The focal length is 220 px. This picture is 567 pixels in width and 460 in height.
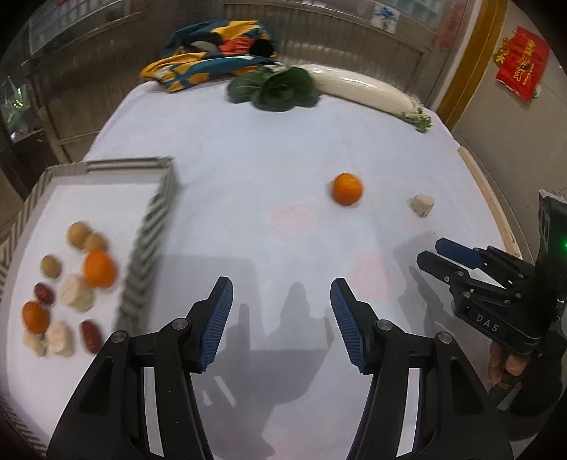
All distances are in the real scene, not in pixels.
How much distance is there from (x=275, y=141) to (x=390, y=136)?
0.23 m

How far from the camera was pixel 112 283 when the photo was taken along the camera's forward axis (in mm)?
142

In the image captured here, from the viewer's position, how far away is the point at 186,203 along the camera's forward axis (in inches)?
7.87

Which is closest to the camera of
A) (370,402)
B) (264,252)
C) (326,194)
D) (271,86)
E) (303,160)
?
(370,402)

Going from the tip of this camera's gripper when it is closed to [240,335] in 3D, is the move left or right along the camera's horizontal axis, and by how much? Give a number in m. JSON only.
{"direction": "left", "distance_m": 0.029}

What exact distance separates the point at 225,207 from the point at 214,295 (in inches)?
4.67

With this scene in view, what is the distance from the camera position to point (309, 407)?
0.392 feet

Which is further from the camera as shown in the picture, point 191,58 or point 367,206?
point 191,58

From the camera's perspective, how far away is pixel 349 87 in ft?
1.20

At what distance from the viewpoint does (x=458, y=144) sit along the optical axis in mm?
433

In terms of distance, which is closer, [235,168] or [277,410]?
[277,410]

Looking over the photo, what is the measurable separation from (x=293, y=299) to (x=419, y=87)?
0.79 meters

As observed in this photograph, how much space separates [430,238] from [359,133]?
0.669ft

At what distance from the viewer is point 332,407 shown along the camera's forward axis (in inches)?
4.72

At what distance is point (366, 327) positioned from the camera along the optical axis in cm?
7.6

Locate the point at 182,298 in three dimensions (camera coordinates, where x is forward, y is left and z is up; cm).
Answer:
(15.2, 7.7, -5.2)

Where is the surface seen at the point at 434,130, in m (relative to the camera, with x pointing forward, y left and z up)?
(0.435, -0.416, 0.272)

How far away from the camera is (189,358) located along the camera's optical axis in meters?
0.06

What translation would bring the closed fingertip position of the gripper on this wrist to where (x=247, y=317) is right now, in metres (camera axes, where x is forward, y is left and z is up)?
(0.022, 0.025, -0.030)

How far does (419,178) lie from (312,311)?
0.887ft

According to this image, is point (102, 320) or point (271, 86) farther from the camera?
point (271, 86)

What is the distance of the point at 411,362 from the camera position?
0.06 metres

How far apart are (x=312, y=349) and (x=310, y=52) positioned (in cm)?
68.2

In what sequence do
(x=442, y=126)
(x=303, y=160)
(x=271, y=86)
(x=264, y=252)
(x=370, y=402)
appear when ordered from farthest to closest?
1. (x=442, y=126)
2. (x=271, y=86)
3. (x=303, y=160)
4. (x=264, y=252)
5. (x=370, y=402)

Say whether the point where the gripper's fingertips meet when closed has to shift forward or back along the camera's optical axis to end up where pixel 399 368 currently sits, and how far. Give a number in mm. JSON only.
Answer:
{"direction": "back", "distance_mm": 78}

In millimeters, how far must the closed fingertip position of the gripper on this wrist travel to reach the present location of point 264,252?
58

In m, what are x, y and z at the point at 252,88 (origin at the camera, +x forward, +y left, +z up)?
(0.323, 0.049, 0.249)
